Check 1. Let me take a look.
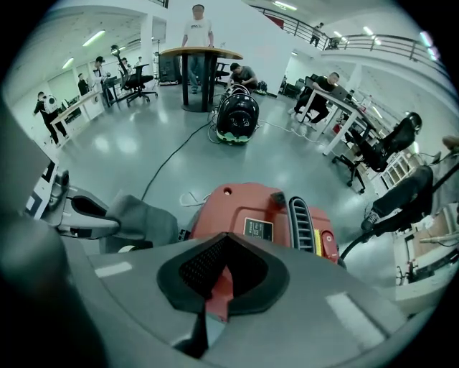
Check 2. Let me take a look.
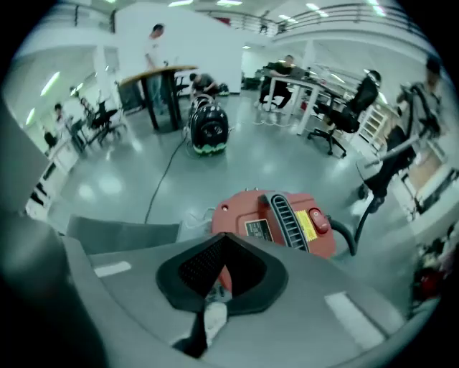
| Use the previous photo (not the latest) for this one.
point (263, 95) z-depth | 2.71 metres |
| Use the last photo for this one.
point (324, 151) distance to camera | 1.11 metres |
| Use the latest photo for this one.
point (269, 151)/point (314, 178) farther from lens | point (269, 151) |
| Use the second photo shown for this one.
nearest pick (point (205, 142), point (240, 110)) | point (205, 142) |
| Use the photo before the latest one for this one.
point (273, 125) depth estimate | 1.32 metres |
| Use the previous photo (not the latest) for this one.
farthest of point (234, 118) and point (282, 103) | point (282, 103) |
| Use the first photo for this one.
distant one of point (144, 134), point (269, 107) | point (269, 107) |
